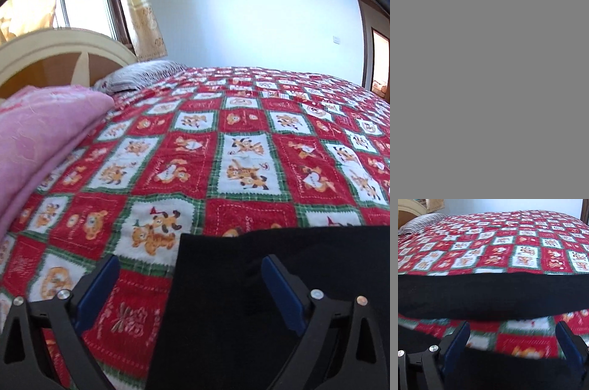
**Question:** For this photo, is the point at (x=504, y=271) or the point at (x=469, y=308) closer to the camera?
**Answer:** That's the point at (x=469, y=308).

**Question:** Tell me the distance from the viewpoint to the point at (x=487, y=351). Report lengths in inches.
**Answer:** About 7.3 in from the camera.

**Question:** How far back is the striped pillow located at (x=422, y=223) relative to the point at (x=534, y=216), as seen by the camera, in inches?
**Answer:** Something like 6.1 in.

